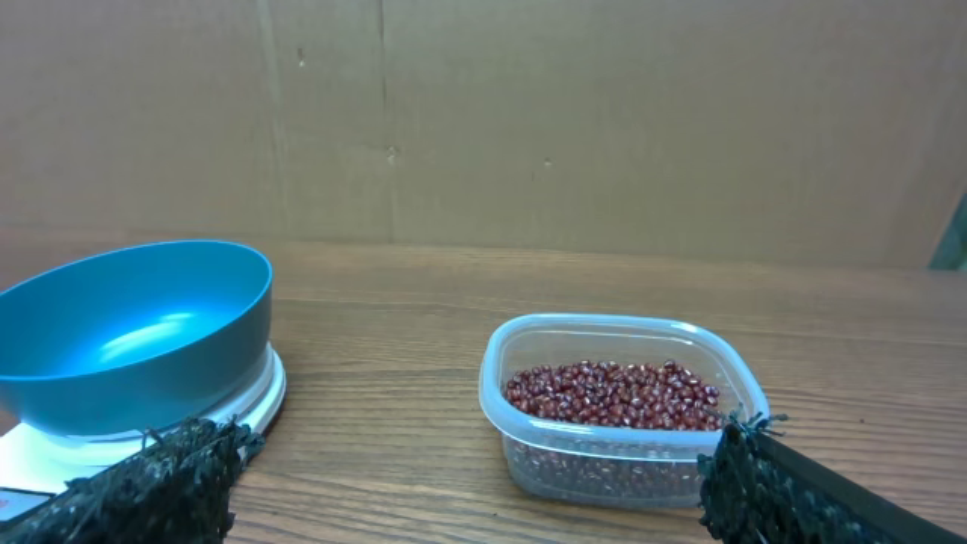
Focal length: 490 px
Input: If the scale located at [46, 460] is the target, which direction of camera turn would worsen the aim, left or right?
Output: right
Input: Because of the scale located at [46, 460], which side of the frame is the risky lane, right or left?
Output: left
